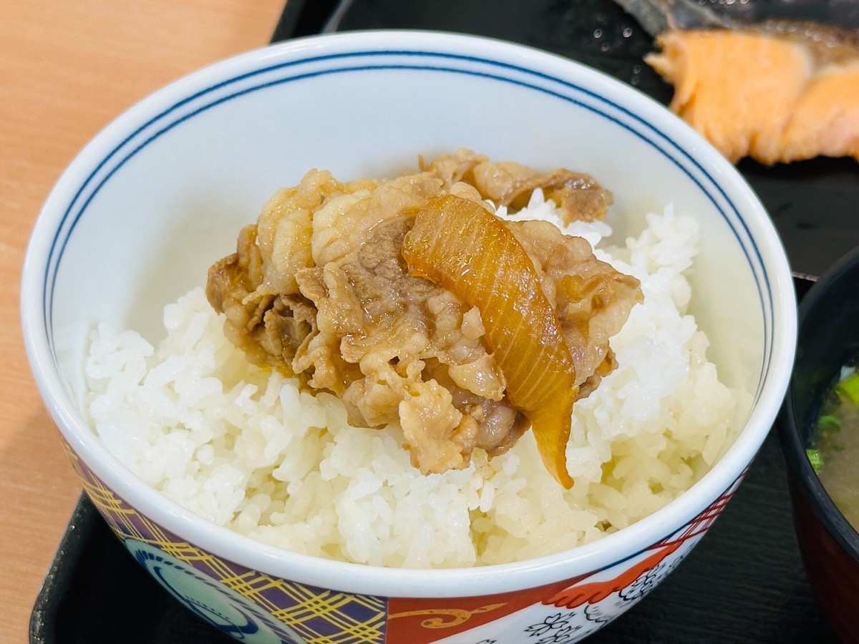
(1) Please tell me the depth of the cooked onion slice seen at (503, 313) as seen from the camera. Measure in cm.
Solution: About 23.7 cm.
